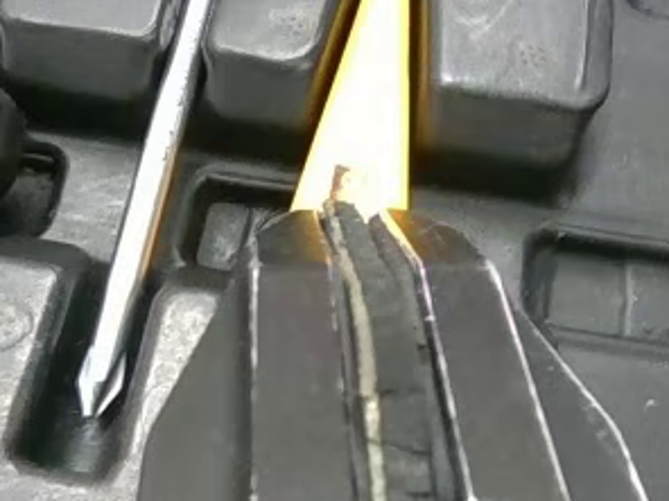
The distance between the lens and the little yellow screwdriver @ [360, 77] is 11.4 centimetres.
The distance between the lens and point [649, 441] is 10.4 centimetres.
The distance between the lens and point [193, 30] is 11.8 centimetres.
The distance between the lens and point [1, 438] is 9.0 centimetres.
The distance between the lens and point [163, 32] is 11.5 centimetres.
